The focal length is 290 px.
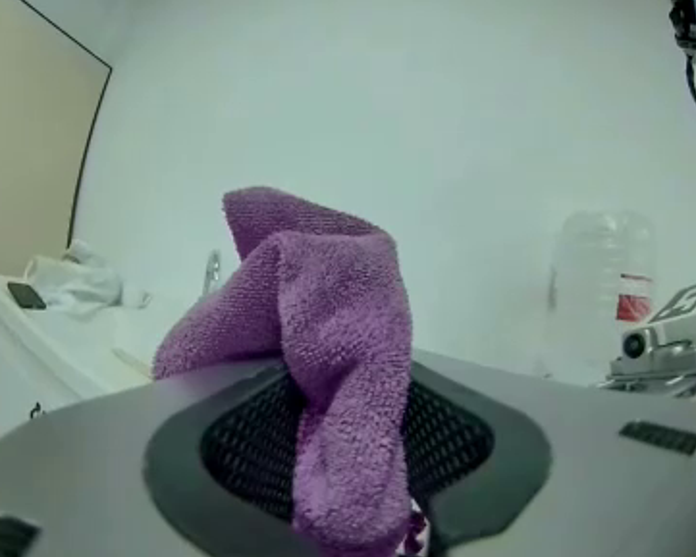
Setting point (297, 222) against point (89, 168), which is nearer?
point (297, 222)

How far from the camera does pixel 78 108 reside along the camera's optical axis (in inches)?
35.51

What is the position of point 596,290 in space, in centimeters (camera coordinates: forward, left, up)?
(56.8, -57.1, -5.4)

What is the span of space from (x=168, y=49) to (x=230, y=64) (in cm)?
43.5

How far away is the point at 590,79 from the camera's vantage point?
2.374 feet

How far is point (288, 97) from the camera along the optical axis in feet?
2.890

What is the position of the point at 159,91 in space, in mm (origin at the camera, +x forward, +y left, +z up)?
(964, 849, 785)

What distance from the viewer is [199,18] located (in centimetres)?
93.3

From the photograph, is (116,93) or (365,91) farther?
(116,93)

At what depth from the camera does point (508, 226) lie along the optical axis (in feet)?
2.608

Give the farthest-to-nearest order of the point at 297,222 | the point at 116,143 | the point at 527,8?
the point at 116,143 → the point at 527,8 → the point at 297,222

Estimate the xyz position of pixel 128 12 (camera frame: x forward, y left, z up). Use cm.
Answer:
(99.6, 133.7, 149.3)

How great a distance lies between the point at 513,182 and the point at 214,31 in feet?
4.526

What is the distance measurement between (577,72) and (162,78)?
173.7cm

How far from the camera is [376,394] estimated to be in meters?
0.080

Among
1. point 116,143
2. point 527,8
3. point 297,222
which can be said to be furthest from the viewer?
point 116,143

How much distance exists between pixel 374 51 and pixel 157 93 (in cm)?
97.1

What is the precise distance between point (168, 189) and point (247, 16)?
846 millimetres

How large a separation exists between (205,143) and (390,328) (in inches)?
44.25

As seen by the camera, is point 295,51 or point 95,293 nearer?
point 95,293

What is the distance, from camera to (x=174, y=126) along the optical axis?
951 millimetres

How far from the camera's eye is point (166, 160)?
956 millimetres

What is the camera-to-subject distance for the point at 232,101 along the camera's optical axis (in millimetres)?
912
